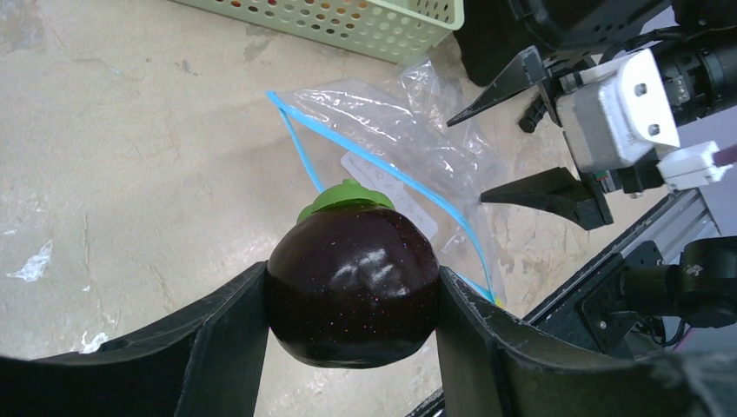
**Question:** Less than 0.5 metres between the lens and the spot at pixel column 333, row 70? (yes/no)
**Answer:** yes

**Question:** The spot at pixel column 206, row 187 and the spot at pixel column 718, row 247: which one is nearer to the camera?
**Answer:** spot at pixel column 206, row 187

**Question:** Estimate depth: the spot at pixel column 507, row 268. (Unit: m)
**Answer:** 0.432

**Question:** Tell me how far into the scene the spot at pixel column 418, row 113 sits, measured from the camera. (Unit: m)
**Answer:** 0.404

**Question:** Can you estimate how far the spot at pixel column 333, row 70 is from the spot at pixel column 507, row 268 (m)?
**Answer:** 0.293

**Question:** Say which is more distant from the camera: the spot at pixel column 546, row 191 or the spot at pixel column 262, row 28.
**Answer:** spot at pixel column 262, row 28

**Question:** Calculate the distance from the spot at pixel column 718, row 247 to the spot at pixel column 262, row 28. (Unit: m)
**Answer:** 0.528

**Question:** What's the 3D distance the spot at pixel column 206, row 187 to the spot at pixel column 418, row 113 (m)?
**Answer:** 0.226

